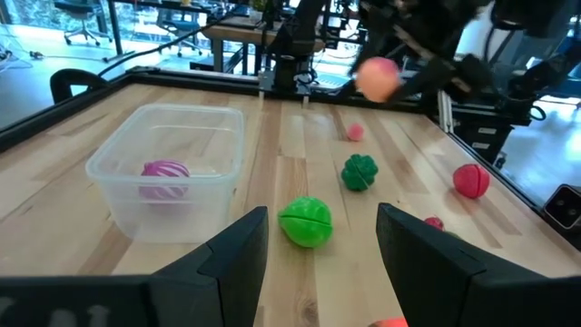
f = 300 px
For a vector drawn from the round red toy fruit seen at (470,180) to the dark green toy pepper seen at (359,172) in image coordinates, does its horizontal component point right or left? left
Counting everything to the gripper's right as seen by the camera, is the round red toy fruit seen at (470,180) one of the things counted? yes
